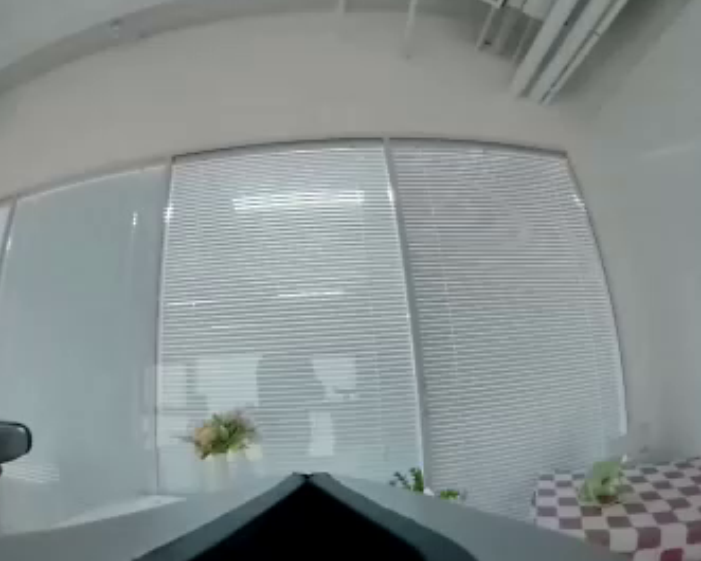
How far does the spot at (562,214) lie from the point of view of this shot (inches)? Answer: 57.4 inches.
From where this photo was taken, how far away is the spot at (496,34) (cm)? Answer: 166.3 centimeters.
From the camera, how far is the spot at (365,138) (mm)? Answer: 1438 millimeters.
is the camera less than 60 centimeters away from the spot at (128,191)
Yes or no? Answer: No.
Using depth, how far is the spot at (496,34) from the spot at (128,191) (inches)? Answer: 88.9 inches.
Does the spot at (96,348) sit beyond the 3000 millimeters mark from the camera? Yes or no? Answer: No.
